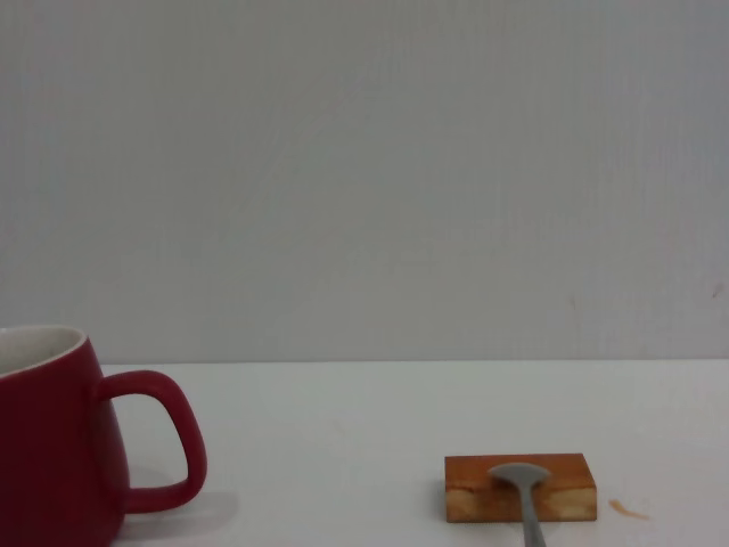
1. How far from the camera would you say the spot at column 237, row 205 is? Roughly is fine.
48cm
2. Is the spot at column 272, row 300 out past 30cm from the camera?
Yes
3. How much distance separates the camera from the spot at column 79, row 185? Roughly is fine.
49cm
